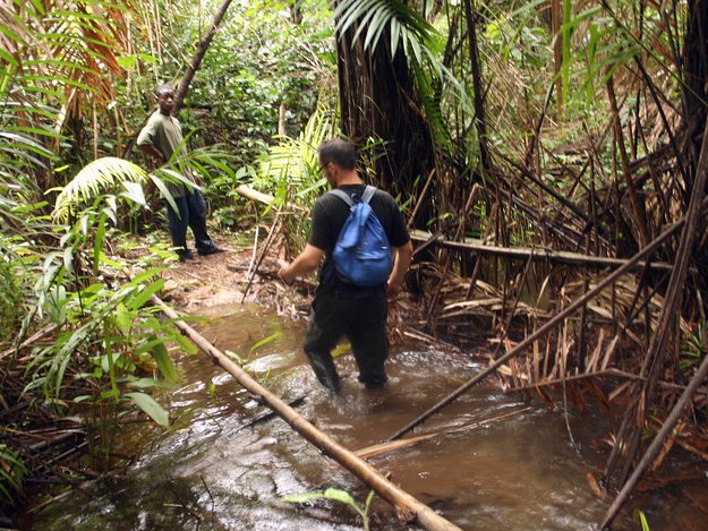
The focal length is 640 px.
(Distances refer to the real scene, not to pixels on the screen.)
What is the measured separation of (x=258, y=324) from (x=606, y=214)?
3.29 metres

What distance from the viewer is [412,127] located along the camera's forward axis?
5.19 meters

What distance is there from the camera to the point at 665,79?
3.93 metres

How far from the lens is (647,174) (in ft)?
11.7

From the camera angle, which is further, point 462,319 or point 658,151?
point 462,319

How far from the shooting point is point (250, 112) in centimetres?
1034

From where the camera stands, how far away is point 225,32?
10.9 m

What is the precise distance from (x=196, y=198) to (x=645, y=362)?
6.00 m

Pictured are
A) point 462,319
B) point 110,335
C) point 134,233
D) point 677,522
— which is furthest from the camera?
point 134,233

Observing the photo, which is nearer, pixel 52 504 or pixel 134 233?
pixel 52 504

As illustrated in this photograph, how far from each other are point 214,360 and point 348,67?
2752 millimetres

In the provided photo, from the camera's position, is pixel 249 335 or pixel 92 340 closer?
pixel 92 340

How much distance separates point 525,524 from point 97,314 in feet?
7.33

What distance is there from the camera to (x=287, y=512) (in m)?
2.91

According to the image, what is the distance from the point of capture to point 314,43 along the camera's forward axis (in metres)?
10.5

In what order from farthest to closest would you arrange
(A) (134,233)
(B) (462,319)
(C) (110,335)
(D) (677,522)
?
(A) (134,233)
(B) (462,319)
(C) (110,335)
(D) (677,522)

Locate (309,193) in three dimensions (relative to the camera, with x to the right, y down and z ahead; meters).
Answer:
(-0.42, -0.68, 5.97)

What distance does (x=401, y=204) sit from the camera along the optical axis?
5382mm

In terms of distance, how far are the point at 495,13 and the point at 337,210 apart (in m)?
2.77

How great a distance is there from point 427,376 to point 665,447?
1.76 meters

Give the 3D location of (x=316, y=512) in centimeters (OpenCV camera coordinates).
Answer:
(-17, 113, 289)

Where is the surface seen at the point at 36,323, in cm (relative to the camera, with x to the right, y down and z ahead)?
(-184, 34, 363)

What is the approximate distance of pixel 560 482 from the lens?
2977 millimetres
